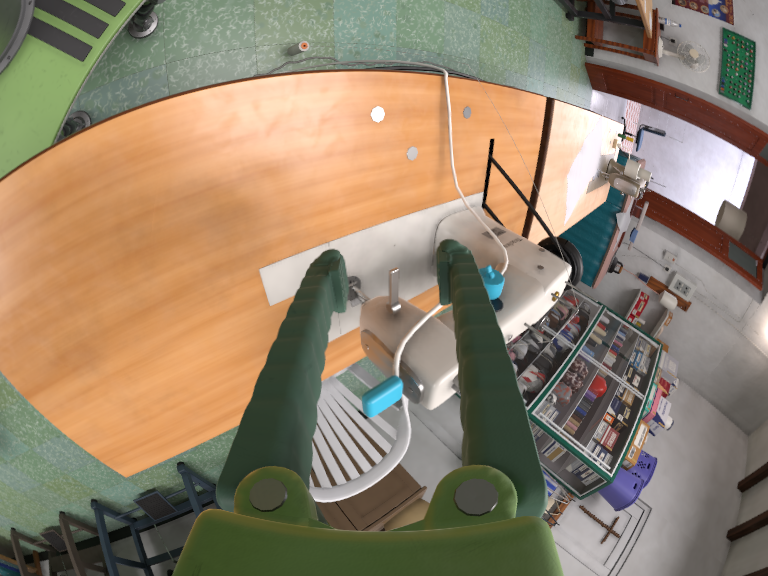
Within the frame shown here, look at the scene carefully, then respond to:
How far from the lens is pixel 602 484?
132.5cm

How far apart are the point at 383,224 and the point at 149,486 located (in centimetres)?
223.1

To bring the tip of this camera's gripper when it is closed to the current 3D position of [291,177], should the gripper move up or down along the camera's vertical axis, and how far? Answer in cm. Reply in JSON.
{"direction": "up", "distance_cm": 10.9}

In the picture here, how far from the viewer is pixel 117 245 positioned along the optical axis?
8.30 inches

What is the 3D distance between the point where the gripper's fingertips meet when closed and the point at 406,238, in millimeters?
251

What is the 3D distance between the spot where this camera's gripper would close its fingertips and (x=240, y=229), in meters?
0.183

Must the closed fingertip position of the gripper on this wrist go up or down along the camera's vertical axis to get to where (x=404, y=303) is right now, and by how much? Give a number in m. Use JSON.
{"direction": "down", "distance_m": 0.033}

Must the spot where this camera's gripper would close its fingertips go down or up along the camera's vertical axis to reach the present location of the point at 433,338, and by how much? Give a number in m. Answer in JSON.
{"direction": "down", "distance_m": 0.069}

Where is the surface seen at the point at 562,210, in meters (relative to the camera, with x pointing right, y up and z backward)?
(0.641, 0.278, -0.918)

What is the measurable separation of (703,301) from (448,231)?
3453 millimetres

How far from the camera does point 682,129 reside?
3.851 m

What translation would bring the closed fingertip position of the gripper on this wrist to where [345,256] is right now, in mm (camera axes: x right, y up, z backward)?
(-60, 30, -180)

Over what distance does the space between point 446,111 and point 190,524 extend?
271.5 centimetres

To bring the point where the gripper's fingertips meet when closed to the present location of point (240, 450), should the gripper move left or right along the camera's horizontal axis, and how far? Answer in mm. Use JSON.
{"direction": "left", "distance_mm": 46}

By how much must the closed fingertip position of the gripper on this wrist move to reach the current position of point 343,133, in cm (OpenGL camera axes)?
(-5.3, 16.7, -8.3)

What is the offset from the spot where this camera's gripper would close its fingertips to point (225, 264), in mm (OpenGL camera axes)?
(-185, 13, -73)

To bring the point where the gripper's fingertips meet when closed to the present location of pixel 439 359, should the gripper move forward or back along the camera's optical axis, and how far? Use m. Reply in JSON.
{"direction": "forward", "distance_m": 0.069}

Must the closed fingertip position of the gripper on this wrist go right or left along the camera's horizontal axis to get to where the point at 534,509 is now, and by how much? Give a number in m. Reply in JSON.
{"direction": "right", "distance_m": 0.029}

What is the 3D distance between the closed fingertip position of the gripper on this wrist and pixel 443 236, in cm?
30.3

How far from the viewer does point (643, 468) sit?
1.355 meters
